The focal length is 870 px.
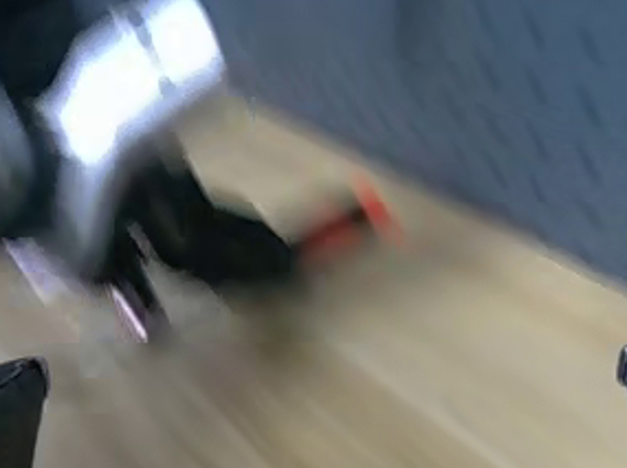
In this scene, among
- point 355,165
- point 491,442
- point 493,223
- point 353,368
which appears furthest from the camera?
point 355,165

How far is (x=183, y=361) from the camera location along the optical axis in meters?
0.384

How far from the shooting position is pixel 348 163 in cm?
48.2

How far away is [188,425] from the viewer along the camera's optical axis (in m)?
0.354

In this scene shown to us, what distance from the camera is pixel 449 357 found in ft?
1.160

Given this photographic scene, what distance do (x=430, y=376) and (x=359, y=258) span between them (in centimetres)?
8.4

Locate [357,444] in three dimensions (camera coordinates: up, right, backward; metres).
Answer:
(-0.081, 0.017, -0.328)

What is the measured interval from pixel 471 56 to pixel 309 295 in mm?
125

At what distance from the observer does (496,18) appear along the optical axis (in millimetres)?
347

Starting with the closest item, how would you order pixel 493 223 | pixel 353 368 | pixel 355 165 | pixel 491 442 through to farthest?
1. pixel 491 442
2. pixel 353 368
3. pixel 493 223
4. pixel 355 165

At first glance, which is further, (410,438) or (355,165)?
(355,165)

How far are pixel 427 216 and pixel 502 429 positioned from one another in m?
0.135

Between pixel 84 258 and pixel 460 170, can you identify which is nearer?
pixel 84 258

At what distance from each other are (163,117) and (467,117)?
14.2 cm

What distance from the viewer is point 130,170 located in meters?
0.338

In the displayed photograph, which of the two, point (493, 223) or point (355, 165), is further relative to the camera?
point (355, 165)

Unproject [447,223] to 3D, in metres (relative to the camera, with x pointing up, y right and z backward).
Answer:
(0.005, 0.063, -0.422)

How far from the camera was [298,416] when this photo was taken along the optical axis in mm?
346

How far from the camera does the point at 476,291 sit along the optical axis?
1.247ft

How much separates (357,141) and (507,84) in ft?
0.444

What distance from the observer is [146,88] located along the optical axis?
31.9cm

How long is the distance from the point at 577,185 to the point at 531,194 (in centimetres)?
2.9

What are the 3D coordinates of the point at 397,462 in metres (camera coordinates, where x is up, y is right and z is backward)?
(-0.085, 0.031, -0.318)
